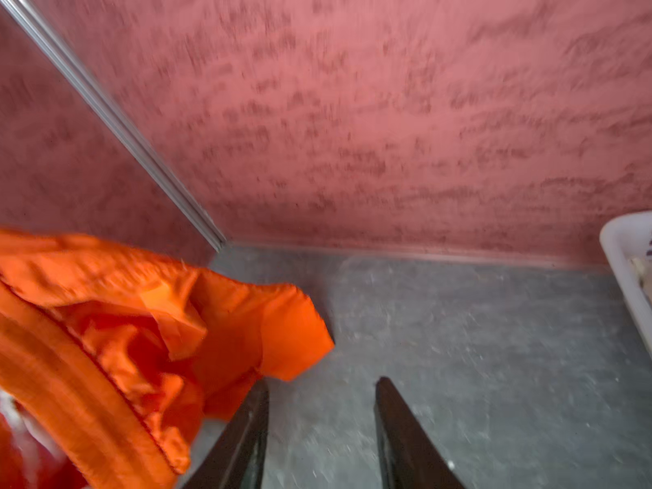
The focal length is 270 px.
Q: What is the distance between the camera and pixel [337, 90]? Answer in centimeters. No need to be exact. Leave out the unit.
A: 38
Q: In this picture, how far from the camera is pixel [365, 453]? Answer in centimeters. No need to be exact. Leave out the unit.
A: 36
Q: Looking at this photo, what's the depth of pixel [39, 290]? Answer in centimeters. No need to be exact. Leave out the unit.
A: 16
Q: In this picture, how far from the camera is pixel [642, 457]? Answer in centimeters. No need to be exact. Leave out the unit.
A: 28
